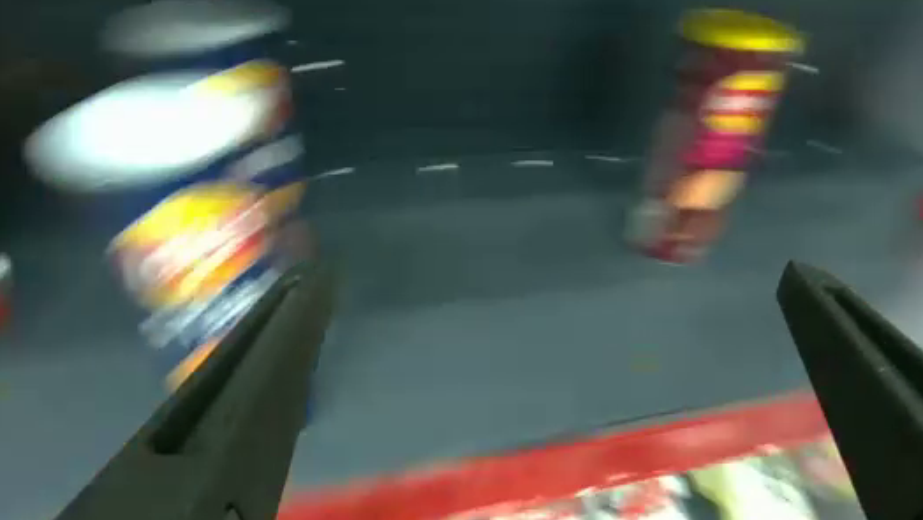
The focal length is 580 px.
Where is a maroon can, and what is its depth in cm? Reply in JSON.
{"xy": [712, 136], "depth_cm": 45.5}
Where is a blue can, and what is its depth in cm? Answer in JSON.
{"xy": [201, 207], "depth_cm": 23.4}
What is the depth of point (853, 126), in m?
0.68
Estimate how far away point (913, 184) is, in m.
0.72
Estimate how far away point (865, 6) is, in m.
0.58
